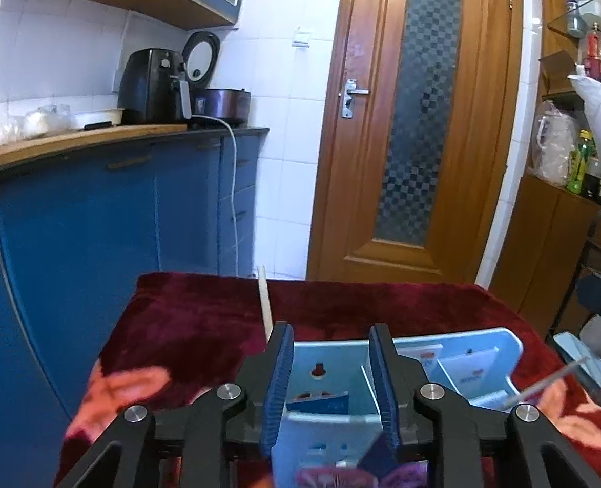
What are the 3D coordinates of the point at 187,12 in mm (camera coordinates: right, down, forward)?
(-516, -985, 1027)

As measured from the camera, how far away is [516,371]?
30.3 cm

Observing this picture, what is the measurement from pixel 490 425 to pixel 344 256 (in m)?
1.479

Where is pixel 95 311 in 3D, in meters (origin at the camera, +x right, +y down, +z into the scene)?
(-0.475, 0.150, 0.604)

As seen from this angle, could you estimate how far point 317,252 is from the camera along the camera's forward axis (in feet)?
5.117

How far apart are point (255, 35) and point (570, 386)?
1.656 metres

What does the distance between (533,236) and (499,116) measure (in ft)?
1.932

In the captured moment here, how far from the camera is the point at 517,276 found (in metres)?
1.029

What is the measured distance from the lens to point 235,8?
3.874 ft

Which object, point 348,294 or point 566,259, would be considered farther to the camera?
point 566,259

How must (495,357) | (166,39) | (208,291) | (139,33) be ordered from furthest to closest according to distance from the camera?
(166,39), (139,33), (208,291), (495,357)

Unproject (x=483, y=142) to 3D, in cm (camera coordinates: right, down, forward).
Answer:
(81.0, -46.8, 119.9)

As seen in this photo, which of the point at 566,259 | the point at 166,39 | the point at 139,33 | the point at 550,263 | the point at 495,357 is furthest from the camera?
the point at 166,39

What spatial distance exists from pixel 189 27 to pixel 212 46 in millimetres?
212

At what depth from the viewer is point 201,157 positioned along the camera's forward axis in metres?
0.974

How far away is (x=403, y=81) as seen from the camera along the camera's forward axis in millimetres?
1197

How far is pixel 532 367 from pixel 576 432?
11.9 cm

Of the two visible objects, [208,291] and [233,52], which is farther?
[233,52]

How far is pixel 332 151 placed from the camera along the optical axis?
1373mm

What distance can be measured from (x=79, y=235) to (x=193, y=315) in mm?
373

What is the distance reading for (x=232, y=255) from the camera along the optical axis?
139.0 centimetres

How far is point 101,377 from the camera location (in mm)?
254
